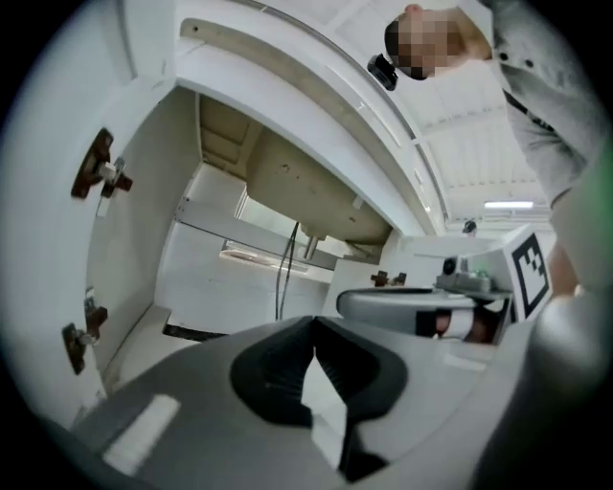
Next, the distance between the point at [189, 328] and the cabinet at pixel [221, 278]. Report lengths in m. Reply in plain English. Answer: The real-world distance between the point at [189, 328] and the cabinet at pixel [221, 278] is approximately 0.271 meters.
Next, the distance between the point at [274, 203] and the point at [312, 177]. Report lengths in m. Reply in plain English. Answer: The real-world distance between the point at [274, 203] and the point at [312, 177] is approximately 0.182 meters.
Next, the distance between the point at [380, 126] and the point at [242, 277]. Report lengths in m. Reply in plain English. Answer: The real-world distance between the point at [380, 126] and the point at [242, 277] is approximately 0.655 meters.
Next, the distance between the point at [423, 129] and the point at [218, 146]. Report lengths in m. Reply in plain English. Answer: The real-world distance between the point at [423, 129] and the point at [218, 146] is approximately 0.566 meters.
